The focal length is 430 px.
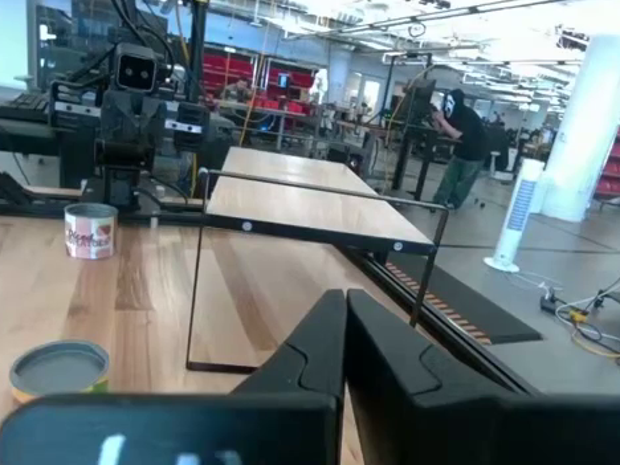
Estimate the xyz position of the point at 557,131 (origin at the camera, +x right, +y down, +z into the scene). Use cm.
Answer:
(277.7, -113.1, 480.0)

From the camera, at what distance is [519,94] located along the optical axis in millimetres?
4951

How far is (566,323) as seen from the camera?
2748mm

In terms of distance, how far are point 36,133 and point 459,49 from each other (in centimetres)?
488.9

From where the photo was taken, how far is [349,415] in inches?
14.20

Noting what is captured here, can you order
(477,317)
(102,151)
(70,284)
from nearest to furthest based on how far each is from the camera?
(70,284) < (102,151) < (477,317)

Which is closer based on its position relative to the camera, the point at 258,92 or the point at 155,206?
the point at 155,206

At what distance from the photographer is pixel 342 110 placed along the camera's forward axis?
4725 millimetres

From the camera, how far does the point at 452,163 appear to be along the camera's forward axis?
4506mm

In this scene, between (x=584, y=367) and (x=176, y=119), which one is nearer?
(x=176, y=119)

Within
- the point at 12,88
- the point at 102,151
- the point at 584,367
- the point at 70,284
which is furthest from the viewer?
the point at 12,88

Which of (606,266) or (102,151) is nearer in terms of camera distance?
(102,151)

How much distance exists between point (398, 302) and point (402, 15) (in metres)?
4.99

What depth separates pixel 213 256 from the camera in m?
0.64

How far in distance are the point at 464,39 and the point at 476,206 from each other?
189.7 centimetres

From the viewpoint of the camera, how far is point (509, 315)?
2721 millimetres

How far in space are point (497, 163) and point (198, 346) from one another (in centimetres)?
508.2

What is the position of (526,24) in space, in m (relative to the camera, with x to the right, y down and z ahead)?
(2.390, -2.294, 4.705)

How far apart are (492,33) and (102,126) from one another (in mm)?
5294

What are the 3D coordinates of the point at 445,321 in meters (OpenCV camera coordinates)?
(0.170, 0.111, 0.535)

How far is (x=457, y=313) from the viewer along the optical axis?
8.630 feet

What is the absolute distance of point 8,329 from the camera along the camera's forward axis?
1.269 feet

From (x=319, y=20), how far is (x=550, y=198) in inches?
127.28
